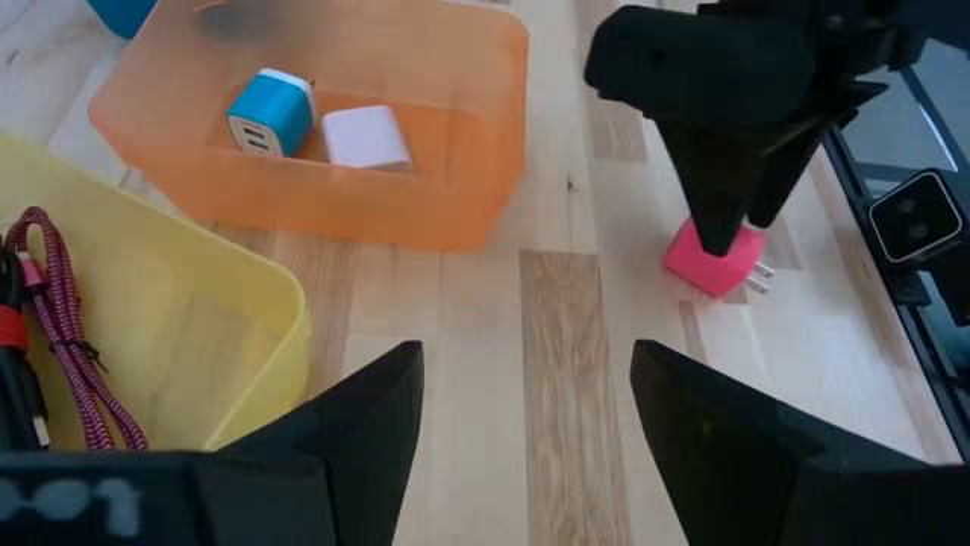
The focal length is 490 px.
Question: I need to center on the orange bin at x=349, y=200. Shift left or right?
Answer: left

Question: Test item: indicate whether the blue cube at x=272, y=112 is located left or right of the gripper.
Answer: left

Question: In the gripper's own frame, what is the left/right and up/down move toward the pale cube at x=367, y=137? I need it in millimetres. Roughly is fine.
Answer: 76 left, 37 up

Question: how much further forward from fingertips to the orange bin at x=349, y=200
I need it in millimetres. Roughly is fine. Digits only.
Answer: 130

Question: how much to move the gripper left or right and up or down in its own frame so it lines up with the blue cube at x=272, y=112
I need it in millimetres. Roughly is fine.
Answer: 123 left, 50 up

